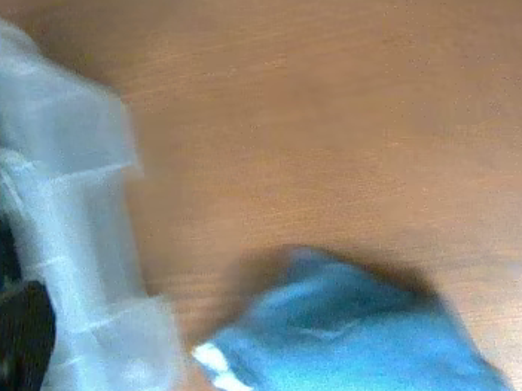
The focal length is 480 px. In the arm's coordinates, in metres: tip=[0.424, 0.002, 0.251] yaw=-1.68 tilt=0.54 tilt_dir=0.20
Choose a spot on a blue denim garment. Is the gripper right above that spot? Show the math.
Blue denim garment: pixel (338, 336)
Where the gripper would land: (349, 206)
Error right in the image ≈ -0.007 m
Error up in the image ≈ -0.092 m
Image right, in the arm's axes = (cos(yaw), sin(yaw)) = (cos(-1.68), sin(-1.68)) = (-0.109, -0.994)
Image up, in the arm's axes = (-sin(yaw), cos(yaw)) = (0.994, -0.109)
Move = error right × image right + error up × image up = -0.007 × (-0.109, -0.994) + (-0.092) × (0.994, -0.109) = (-0.091, 0.017) m
New position = tip + move = (0.424, 0.002) + (-0.091, 0.017) = (0.333, 0.019) m
Length of the move = √((-0.091)² + 0.017²) = 0.093 m
Lined up (within 0.02 m)? 0.093 ≥ 0.02, so no
